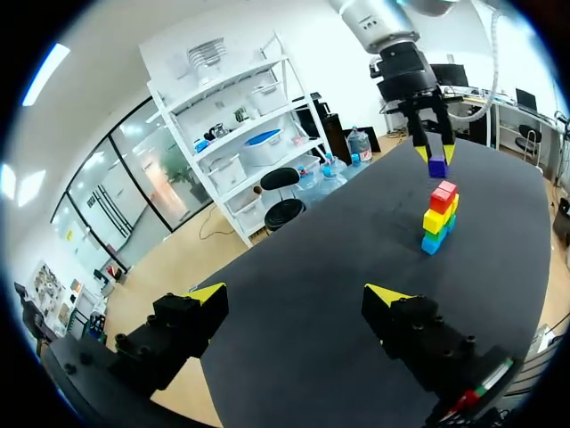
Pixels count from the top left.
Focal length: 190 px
Going straight from the purple cube at [437, 165] to the spot at [350, 279] covers 0.26 metres.
Straight-line distance, the spot at [150, 142] to the spot at [145, 221]: 1.39 metres.
Of the pair the spot at [413, 275] and the purple cube at [437, 165], the one farther out is the spot at [413, 275].
The distance between the lens and the spot at [329, 139] is 1.84 metres.
The actual distance between the spot at [329, 139] and the spot at [226, 183] is close to 1.15 metres.
The estimated distance from the spot at [252, 209] to the spot at [413, 275] is 1.45 metres.
